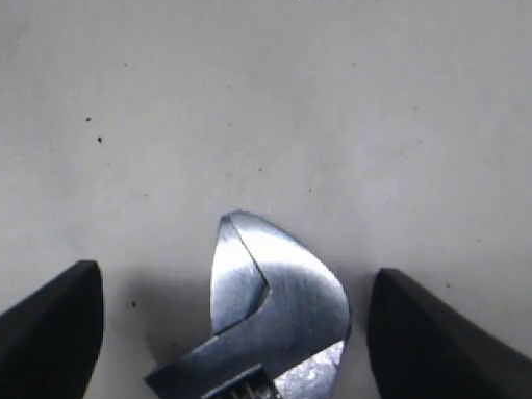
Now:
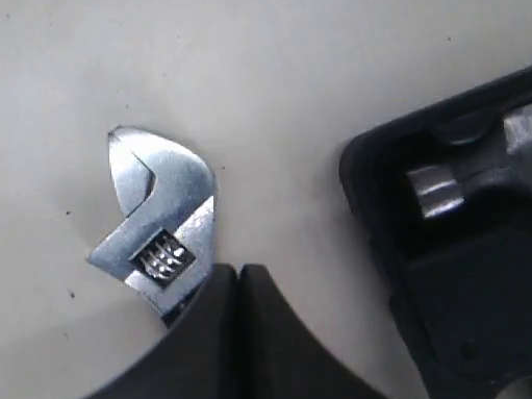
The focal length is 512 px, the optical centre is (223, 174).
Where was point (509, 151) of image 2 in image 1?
out of view
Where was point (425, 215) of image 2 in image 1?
out of view
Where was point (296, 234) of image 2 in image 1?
out of view
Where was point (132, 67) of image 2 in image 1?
[407, 250]
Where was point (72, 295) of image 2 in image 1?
out of view
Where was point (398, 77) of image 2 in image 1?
out of view
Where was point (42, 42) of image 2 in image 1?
[292, 193]
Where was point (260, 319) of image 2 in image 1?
on the gripper
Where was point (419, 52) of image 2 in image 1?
out of view
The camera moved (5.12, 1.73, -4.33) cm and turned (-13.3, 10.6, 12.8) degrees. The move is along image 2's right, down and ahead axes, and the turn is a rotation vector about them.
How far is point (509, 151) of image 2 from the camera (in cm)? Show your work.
Match in image 1: out of view, so can't triangulate
Depth by eye ≈ 15.7 cm
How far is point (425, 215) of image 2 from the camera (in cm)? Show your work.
Match in image 1: out of view, so can't triangulate
Depth by eye ≈ 15.7 cm
